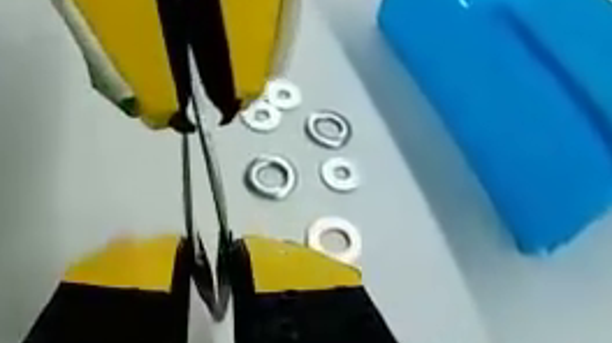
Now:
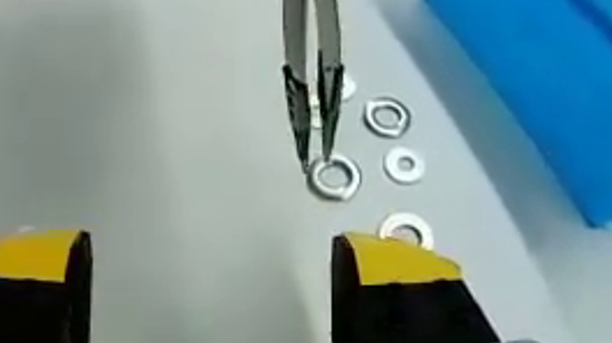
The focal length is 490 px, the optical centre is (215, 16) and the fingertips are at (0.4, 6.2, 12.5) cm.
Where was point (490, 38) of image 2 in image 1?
[437, 65]
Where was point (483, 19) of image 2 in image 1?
[432, 47]
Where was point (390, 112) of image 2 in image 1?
[332, 124]
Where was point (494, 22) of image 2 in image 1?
[442, 49]
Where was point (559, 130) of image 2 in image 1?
[497, 157]
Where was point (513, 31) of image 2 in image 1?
[459, 59]
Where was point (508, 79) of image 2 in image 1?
[453, 108]
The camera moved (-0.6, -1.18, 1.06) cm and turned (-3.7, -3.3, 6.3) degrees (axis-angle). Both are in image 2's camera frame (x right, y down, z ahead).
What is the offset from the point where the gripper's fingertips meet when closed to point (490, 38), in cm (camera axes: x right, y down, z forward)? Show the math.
Match in image 1: (437, 65)
Lens distortion: noticeable, but triangulation still works here
Without the rotation = (437, 65) rotated by (3.7, 3.3, -6.3) degrees = (474, 7)
Parallax in y = 7 − 38 = -31 px
Pixels from centre = 7 − 16 = -9 px
Depth = (focal length × move down − pixels from centre × move ahead) ÷ parallax = (490 × (-1.18) − (-9) × 1.06) ÷ (-31) = (-578.2 − (-9.54)) ÷ (-31) = -568.66 ÷ (-31) = 18.3 cm
Right of the camera ≈ 11.5 cm
Down from the camera ≈ 0.9 cm
From the fingertips = (right, down, depth) − fingertips = (11.5, 0.9, 18.3) − (0.4, 6.2, 12.5) = (11.1, -5.3, 5.8) cm
Would closing now pinch that exact spot? no
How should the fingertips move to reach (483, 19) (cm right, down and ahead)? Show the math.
Match in image 1: (432, 47)
Lens distortion: noticeable, but triangulation still works here
Without the rotation = (432, 47) rotated by (3.7, 3.3, -6.3) degrees = (467, -10)
Parallax in y = -10 − 19 = -29 px
Pixels from centre = -10 − 16 = -26 px
Depth = (focal length × move down − pixels from centre × move ahead) ÷ parallax = (490 × (-1.18) − (-26) × 1.06) ÷ (-29) = (-578.2 − (-27.56)) ÷ (-29) = -550.64 ÷ (-29) = 19.0 cm
Right of the camera ≈ 11.6 cm
Down from the camera ≈ 0.1 cm
From the fingertips = (right, down, depth) − fingertips = (11.6, 0.1, 19.0) − (0.4, 6.2, 12.5) = (11.2, -6.1, 6.5) cm
Would closing now pinch that exact spot? no
